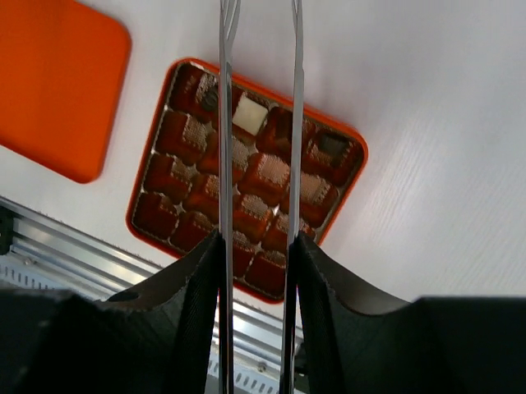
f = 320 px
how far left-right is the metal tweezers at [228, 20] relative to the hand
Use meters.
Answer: Left by 0.031 meters
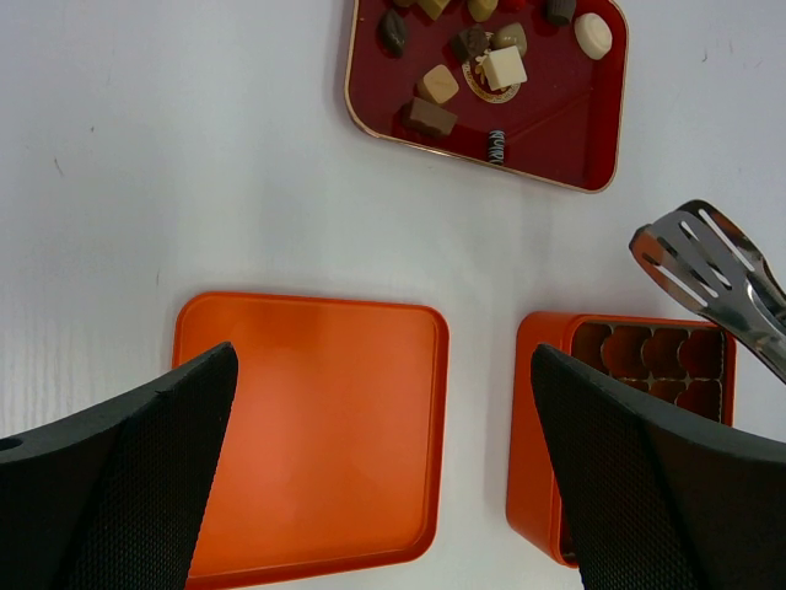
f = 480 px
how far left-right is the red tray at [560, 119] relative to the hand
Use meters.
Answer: Right by 0.146 meters
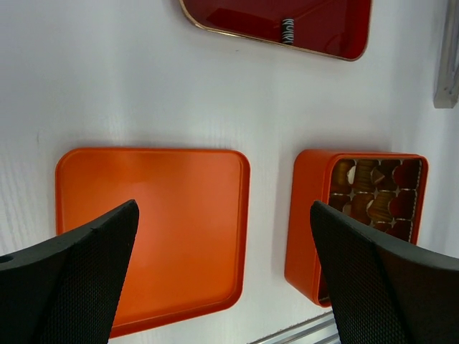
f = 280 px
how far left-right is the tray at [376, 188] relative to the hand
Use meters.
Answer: Right by 0.197 meters
